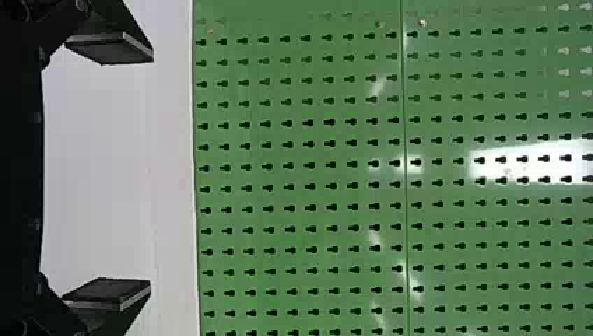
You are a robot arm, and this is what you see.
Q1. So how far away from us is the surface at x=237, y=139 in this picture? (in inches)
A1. 28.5

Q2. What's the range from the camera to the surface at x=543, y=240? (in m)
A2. 0.703

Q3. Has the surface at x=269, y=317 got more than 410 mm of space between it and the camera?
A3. yep

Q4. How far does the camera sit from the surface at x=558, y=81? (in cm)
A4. 70.7

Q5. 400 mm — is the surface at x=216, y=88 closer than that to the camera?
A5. nope

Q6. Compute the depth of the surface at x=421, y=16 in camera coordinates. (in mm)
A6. 718

